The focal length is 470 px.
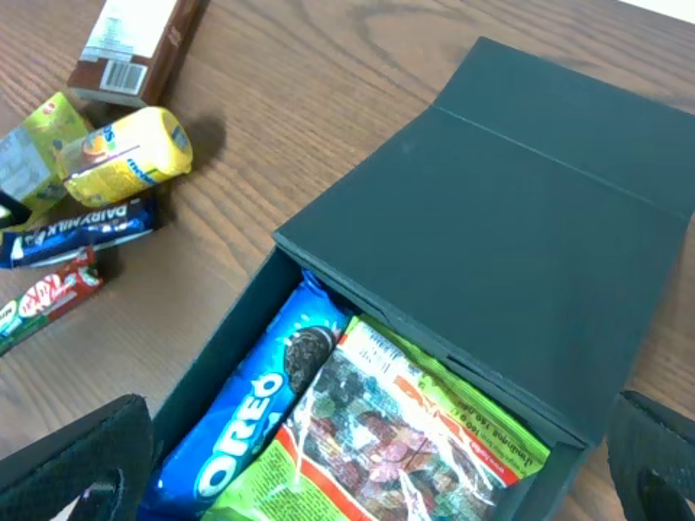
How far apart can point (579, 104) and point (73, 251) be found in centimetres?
42.3

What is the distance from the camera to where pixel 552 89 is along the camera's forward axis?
0.352 metres

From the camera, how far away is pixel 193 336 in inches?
14.32

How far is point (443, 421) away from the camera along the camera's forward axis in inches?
10.86

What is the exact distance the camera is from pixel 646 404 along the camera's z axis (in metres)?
0.081

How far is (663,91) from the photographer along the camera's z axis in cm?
32.9

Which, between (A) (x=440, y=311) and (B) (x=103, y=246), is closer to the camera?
(A) (x=440, y=311)

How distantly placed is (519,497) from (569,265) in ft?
0.436

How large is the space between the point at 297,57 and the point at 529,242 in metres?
0.273

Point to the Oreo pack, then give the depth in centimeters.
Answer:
(239, 420), 28.9 centimeters

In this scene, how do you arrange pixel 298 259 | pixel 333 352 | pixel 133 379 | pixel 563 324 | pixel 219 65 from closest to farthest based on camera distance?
1. pixel 563 324
2. pixel 298 259
3. pixel 333 352
4. pixel 133 379
5. pixel 219 65

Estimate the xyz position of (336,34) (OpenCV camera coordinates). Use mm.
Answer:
(-9, -204, 422)

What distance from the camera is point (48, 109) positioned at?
1.445 feet

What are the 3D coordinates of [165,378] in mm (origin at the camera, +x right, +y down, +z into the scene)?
(-135, 88, 358)

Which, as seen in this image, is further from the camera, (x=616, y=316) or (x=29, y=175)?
(x=29, y=175)

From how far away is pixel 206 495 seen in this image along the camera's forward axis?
0.941 ft

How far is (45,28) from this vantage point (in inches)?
20.67

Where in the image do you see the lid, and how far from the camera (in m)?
(521, 188), 0.311 m

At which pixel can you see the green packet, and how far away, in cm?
(391, 433), 28.2 cm

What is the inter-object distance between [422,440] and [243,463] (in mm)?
112
